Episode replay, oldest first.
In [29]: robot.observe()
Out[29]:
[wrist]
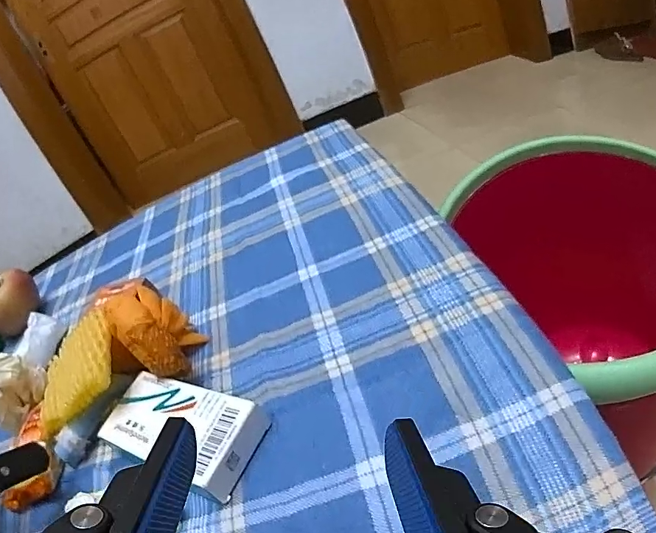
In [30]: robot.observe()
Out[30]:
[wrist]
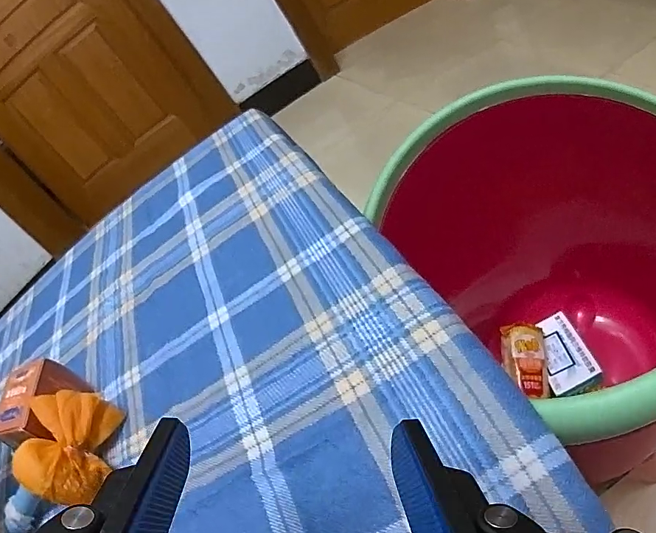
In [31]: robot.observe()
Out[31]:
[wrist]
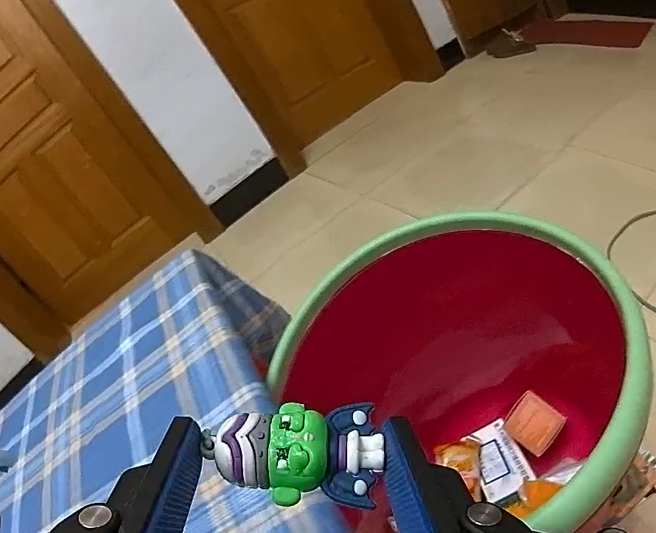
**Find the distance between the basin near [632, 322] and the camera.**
Relative to the camera, the basin near [632, 322] sits at a depth of 0.19 metres.

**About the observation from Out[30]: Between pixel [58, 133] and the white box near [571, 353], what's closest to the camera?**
Depth-wise, of pixel [58, 133] and the white box near [571, 353], the nearer is the white box near [571, 353].

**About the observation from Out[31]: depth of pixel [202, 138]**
The camera is separated from pixel [202, 138] by 1.71 metres.

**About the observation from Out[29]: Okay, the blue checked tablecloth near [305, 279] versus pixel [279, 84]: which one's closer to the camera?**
Comparing the blue checked tablecloth near [305, 279] with pixel [279, 84], the nearer to the camera is the blue checked tablecloth near [305, 279].

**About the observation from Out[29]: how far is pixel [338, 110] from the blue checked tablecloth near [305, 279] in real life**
In the real scene, the blue checked tablecloth near [305, 279] and pixel [338, 110] are separated by 1.68 metres, point to point.

